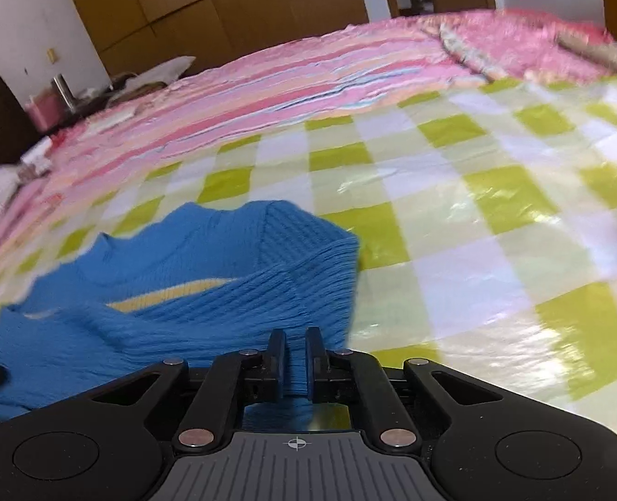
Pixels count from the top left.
[INFO] depth to the spot at pixel (515, 312): 0.155 meters
[INFO] the spot at pixel (448, 276) distance to camera: 0.185 meters
[INFO] the spot at pixel (67, 106) range from camera: 1.156 meters
